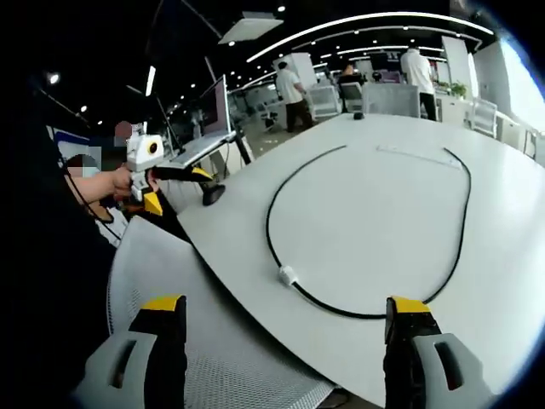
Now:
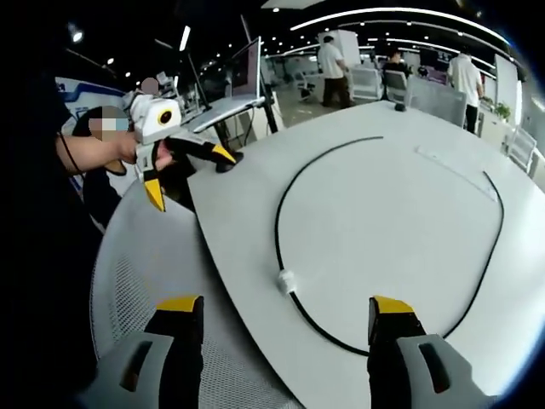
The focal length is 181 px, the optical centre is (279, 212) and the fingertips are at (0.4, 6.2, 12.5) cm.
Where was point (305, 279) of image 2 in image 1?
[304, 270]
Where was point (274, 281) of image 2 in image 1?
[276, 277]
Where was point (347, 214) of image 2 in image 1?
[327, 212]
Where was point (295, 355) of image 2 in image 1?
[312, 335]
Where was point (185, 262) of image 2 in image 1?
[191, 282]
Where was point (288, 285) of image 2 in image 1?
[290, 277]
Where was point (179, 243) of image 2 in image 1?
[182, 267]
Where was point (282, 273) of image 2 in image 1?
[281, 268]
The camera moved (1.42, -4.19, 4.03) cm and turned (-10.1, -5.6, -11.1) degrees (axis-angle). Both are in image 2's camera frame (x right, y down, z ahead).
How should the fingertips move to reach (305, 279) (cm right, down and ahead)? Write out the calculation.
In image 1: (304, 270)
Lens distortion: small
Corrected for the turn = (304, 270) rotated by (10.1, 5.6, 11.1) degrees = (312, 242)
Disparity in y = 242 - 279 = -37 px
Pixels from centre = 242 - 212 = 30 px
Depth = (focal length * move down - pixels from centre * move ahead) / disparity = (181 * (-4.19) - 30 * 4.03) / (-37) = (-758.39 - 120.9) / (-37) = -879.29 / (-37) = 23.8 cm
Right of the camera ~ 3.6 cm
Down from the camera ~ 9.3 cm
Offset = (right, down, depth) - fingertips = (3.6, 9.3, 23.8) - (0.4, 6.2, 12.5) = (3.2, 3.1, 11.3) cm
If I closed now, would that point be between the fingertips? no
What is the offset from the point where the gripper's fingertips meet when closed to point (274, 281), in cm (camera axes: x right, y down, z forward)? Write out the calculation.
In image 1: (276, 277)
Lens distortion: small
Corrected for the turn = (276, 277) rotated by (10.1, 5.6, 11.1) degrees = (284, 243)
Disparity in y = 243 - 281 = -38 px
Pixels from centre = 243 - 212 = 31 px
Depth = (focal length * move down - pixels from centre * move ahead) / disparity = (181 * (-4.19) - 31 * 4.03) / (-38) = (-758.39 - 124.93) / (-38) = -883.32 / (-38) = 23.2 cm
Right of the camera ~ -0.7 cm
Down from the camera ~ 9.4 cm
Offset = (right, down, depth) - fingertips = (-0.7, 9.4, 23.2) - (0.4, 6.2, 12.5) = (-1.1, 3.2, 10.7) cm
If I closed now, would that point be between the fingertips? no
